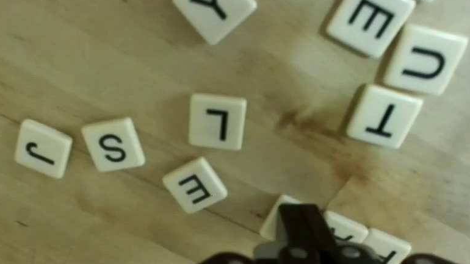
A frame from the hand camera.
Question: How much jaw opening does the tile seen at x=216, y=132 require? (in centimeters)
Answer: 1.9 centimeters

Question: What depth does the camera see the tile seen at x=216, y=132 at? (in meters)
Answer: 0.155 meters

